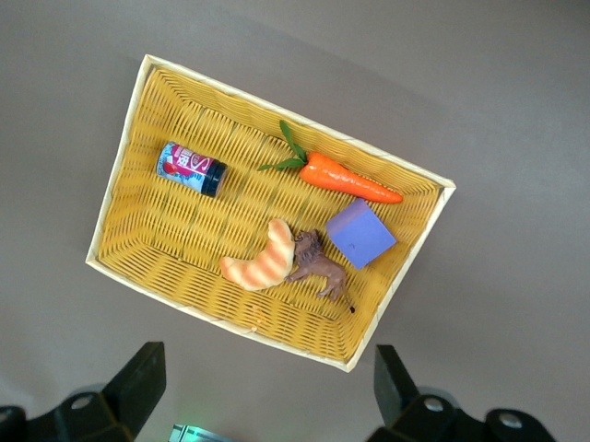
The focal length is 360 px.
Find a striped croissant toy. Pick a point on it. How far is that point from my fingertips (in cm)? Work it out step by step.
Where the fingertips would meet: pixel (273, 352), depth ≈ 16.4 cm
Striped croissant toy: pixel (265, 272), depth ≈ 48.5 cm
Ahead = object depth − fingertip depth = 48.5 − 16.4 = 32.1 cm
Right of the fingertips ≈ -3.3 cm
Down from the fingertips ≈ 0.8 cm
Distance = √(ahead² + right² + down²) = √(32.1² + (-3.3)² + 0.8²) = 32.3 cm
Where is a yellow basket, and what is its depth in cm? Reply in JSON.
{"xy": [162, 235], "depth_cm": 51.2}
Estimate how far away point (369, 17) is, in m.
0.435
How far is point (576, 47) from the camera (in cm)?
43.9
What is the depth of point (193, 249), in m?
0.515
